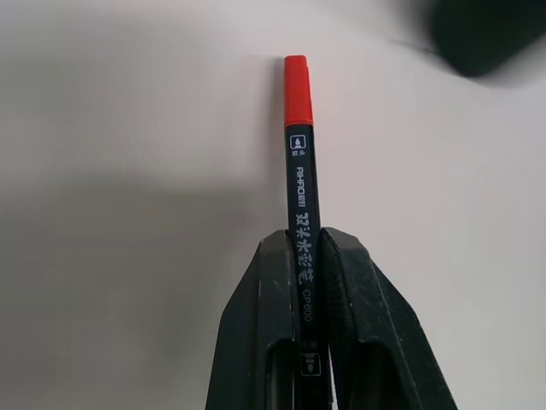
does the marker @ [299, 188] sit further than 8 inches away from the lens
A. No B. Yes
A

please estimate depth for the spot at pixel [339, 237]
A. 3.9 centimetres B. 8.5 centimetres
B

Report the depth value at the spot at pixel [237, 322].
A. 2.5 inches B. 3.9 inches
A

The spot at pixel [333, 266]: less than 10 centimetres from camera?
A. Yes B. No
A

